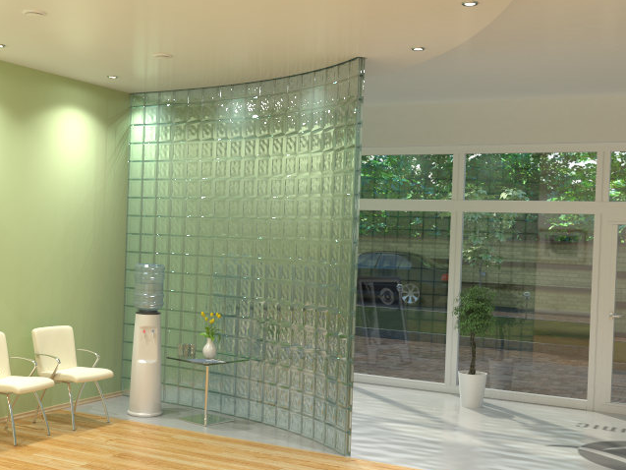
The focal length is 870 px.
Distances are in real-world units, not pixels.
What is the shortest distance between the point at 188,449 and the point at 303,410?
121cm

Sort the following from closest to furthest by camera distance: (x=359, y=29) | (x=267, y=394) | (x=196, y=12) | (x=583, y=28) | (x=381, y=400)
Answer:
(x=196, y=12), (x=359, y=29), (x=583, y=28), (x=267, y=394), (x=381, y=400)

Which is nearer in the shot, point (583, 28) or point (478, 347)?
point (583, 28)

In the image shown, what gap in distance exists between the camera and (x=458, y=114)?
1057 cm

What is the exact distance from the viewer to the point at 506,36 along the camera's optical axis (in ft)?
23.5

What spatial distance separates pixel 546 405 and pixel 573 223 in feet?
6.88

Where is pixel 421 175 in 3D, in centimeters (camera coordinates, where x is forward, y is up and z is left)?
(1089, 73, -133)

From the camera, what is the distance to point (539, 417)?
942 centimetres

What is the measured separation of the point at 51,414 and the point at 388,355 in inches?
173

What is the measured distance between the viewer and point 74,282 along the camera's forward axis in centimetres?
881

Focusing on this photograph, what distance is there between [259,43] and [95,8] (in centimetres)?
146

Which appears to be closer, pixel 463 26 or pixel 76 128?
pixel 463 26

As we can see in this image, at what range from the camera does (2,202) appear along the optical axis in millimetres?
7896

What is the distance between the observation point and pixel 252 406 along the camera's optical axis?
28.1 feet

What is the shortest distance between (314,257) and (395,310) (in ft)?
10.9

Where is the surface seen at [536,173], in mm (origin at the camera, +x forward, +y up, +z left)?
(10300, 710, -2577)

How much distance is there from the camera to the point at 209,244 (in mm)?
8975

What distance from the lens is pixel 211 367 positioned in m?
8.93

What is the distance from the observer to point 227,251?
8.83 meters

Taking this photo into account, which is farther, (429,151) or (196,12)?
(429,151)

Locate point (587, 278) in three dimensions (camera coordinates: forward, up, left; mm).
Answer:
(10034, -495, -3081)

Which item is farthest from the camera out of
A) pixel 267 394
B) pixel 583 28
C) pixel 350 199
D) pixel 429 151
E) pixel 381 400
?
pixel 429 151

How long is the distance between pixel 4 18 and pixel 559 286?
6753 mm
